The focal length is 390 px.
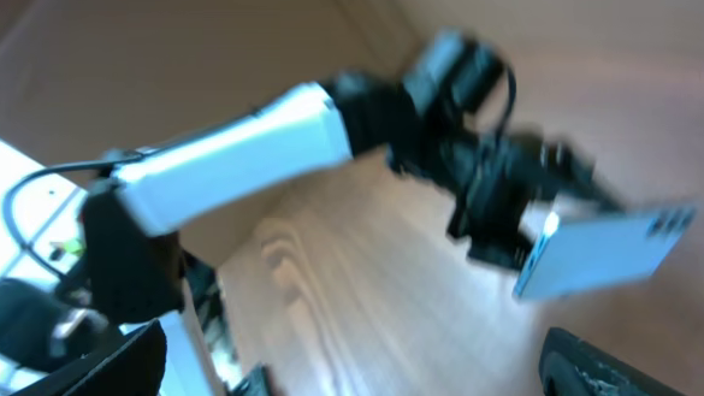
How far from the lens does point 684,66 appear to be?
0.49 metres

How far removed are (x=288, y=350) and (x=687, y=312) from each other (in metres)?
0.55

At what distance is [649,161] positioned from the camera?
44.9cm

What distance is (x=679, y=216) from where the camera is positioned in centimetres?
27.8

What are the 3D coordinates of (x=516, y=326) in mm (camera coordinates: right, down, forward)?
(188, 147, 440)

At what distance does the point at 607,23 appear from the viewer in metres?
0.54

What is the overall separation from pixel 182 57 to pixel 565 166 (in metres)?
0.76

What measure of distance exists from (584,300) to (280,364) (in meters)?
0.48

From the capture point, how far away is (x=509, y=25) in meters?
0.70

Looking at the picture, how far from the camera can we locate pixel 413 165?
0.37m

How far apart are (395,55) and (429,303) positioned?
2.241ft

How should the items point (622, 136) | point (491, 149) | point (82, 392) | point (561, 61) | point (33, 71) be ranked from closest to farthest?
point (82, 392) < point (491, 149) < point (622, 136) < point (561, 61) < point (33, 71)

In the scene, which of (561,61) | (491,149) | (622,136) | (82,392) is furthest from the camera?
(561,61)

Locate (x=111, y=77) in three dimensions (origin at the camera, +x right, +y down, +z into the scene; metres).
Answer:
(-0.466, -0.233, 0.754)

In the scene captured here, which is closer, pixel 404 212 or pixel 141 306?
pixel 141 306

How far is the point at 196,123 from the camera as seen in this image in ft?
2.80

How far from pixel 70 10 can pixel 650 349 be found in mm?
964

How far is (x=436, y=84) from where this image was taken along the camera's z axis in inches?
13.65

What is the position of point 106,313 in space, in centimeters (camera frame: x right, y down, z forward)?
(-19.6, 9.2, 30.9)

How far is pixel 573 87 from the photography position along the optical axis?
1.921 ft

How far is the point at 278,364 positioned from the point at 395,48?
77.3cm

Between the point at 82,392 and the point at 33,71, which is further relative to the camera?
the point at 33,71

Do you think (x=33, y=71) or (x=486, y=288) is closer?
(x=486, y=288)
